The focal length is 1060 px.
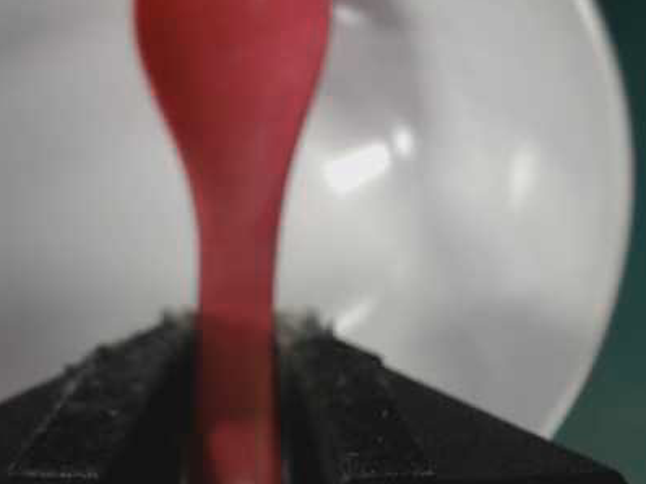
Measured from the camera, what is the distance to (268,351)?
160 mm

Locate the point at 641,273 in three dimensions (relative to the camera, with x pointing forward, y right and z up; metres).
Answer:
(0.239, 0.070, -0.007)

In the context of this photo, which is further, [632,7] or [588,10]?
[632,7]

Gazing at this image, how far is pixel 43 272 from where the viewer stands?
9.12 inches

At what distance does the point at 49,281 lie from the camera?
0.761 feet

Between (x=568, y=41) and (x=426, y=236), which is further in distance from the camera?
(x=426, y=236)

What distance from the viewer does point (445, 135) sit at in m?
0.214

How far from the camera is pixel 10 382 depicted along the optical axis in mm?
220

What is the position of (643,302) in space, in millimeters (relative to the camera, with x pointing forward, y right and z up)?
(239, 71, -14)

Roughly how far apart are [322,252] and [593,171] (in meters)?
0.070

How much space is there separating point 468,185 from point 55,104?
9.2 cm

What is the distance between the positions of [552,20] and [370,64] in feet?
0.163

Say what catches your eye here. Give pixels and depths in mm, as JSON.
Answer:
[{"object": "pink spoon", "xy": [234, 132], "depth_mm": 176}]

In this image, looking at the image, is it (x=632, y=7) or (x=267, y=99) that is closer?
(x=267, y=99)

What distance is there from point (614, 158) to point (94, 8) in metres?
0.115

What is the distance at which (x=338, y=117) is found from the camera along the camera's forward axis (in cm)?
22.9

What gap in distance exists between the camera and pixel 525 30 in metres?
0.190

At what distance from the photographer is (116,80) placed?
0.766 feet
